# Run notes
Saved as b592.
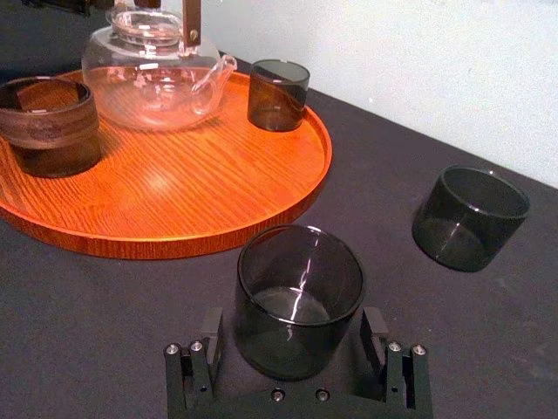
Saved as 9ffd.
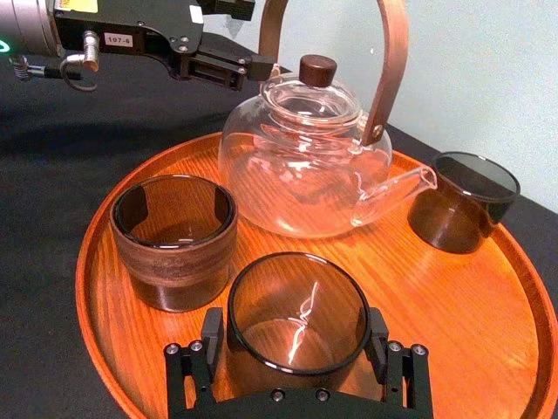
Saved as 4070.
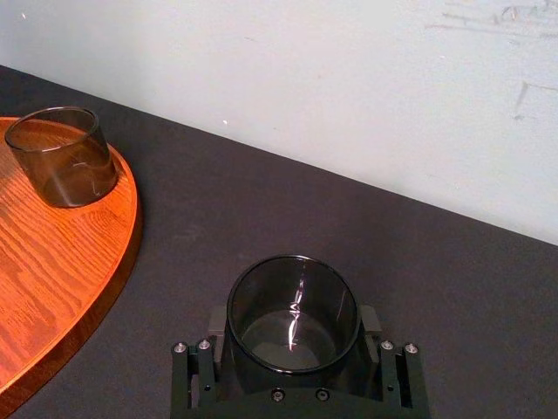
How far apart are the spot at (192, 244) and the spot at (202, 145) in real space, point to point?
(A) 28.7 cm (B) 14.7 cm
B
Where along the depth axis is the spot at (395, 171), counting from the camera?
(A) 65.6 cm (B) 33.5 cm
B
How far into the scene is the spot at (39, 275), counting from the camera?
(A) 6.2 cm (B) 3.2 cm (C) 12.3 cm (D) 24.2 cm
D
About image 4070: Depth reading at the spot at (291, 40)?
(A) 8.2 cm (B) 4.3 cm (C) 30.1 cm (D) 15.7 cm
C
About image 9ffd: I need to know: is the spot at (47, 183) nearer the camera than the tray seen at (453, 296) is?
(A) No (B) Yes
A
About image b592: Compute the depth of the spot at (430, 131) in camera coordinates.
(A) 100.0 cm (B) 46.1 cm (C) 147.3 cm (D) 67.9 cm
B
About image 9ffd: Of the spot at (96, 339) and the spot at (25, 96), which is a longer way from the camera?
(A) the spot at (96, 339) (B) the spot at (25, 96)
B
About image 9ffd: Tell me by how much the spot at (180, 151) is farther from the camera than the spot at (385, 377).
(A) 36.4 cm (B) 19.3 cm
B
